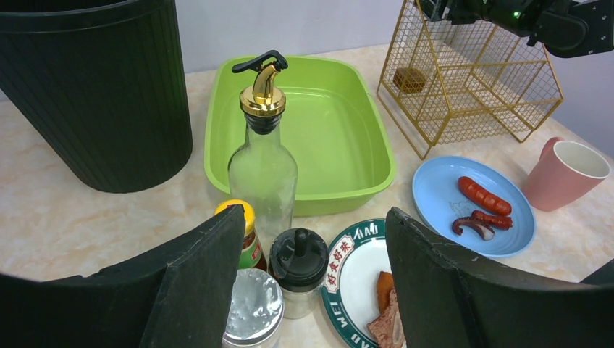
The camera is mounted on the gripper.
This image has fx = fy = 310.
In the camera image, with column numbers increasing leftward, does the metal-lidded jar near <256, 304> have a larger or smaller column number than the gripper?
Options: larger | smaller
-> larger
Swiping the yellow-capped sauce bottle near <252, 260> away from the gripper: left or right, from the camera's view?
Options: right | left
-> left
